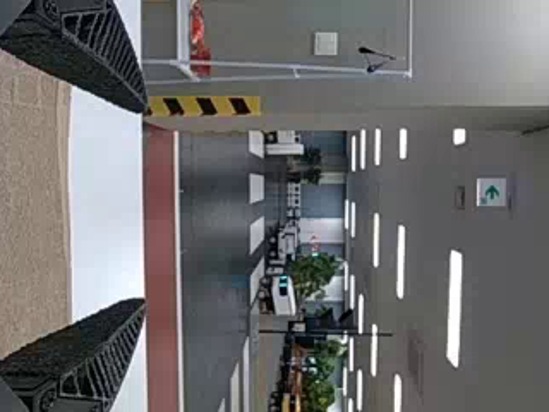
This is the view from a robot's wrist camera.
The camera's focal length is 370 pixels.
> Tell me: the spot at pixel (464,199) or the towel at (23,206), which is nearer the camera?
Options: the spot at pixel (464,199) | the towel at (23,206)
the towel at (23,206)
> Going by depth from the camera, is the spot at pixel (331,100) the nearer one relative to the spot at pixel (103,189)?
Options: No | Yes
No
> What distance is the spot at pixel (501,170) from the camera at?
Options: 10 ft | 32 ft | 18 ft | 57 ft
10 ft
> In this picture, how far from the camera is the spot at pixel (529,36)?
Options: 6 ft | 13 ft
6 ft
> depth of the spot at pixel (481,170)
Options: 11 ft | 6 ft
11 ft
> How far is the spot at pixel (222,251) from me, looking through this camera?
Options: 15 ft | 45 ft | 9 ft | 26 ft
15 ft
